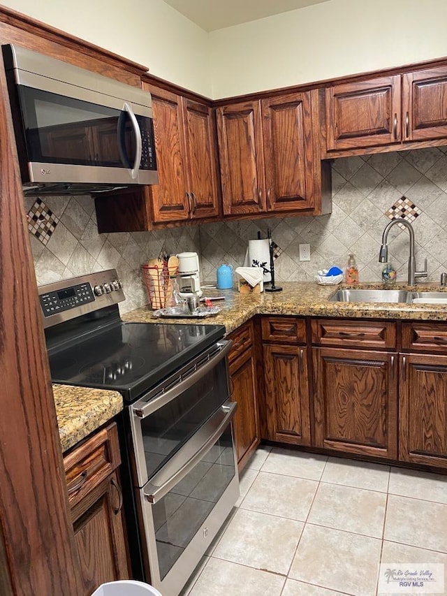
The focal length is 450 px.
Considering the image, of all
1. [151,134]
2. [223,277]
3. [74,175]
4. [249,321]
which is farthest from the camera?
[223,277]

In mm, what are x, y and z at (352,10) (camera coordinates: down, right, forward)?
(-1586, 712, 2496)

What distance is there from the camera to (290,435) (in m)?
2.54

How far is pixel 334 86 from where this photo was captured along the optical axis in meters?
2.45

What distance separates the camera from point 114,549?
1.36 metres

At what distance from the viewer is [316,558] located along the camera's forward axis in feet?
6.01

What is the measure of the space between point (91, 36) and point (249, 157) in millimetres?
1074

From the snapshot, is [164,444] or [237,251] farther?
[237,251]

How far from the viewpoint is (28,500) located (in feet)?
2.29

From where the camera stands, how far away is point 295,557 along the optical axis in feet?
6.07

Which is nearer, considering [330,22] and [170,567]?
[170,567]

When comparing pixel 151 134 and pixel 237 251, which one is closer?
pixel 151 134

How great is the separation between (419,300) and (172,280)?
1393mm

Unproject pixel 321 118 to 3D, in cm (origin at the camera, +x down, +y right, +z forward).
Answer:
(-100, 55, 251)

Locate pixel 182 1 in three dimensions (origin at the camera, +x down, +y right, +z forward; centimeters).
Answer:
(-161, -22, 246)

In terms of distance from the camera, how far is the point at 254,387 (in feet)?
8.13

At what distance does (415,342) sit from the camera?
7.13 feet

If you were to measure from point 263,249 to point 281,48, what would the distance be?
3.92ft

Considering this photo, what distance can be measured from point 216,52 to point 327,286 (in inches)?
64.7

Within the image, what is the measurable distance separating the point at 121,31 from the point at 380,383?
7.02 feet

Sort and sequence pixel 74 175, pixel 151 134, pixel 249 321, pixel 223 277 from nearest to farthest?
pixel 74 175, pixel 151 134, pixel 249 321, pixel 223 277

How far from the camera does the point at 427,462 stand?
2256 mm

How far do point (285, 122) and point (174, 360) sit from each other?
1662 mm
